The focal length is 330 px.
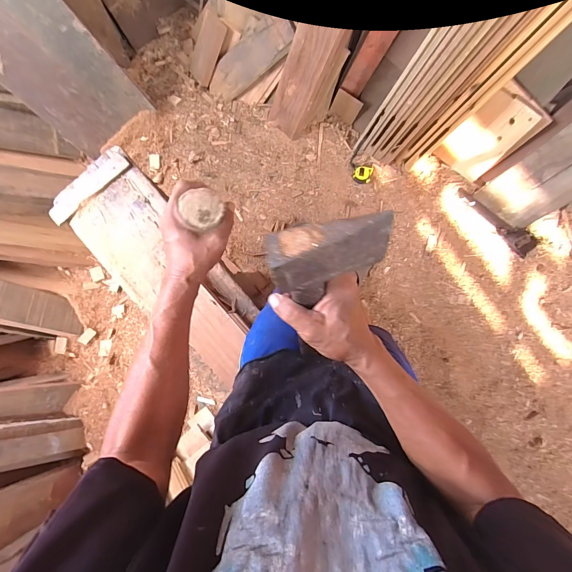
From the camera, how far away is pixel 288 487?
28.7 centimetres

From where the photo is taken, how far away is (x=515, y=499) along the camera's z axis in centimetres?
30.8

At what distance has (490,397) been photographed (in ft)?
3.977

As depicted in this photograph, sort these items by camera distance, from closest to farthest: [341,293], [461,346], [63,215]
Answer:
[341,293] < [63,215] < [461,346]

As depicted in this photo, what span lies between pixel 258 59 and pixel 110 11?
0.533m

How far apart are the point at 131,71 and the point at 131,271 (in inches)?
39.23

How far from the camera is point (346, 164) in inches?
48.64

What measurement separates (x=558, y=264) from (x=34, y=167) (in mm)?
1815

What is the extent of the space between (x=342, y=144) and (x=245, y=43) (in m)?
0.474

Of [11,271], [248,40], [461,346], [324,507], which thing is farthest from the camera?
[461,346]

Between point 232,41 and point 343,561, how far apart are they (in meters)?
1.383

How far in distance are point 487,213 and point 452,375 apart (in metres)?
0.635

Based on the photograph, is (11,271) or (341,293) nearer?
(341,293)

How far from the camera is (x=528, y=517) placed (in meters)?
0.290

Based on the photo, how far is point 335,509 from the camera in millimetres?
279

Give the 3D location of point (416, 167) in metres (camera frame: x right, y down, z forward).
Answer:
(0.507, -0.459, 1.262)

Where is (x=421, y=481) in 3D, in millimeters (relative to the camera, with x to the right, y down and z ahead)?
(143, 205, 342)

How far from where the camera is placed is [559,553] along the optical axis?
25.2 cm

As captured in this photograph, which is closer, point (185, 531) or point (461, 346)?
point (185, 531)

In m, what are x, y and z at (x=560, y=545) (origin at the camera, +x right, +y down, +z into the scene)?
(0.221, 0.209, 0.262)

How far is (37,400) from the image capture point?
2.795ft

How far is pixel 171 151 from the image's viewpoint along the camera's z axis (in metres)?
1.166

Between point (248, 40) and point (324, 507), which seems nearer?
point (324, 507)
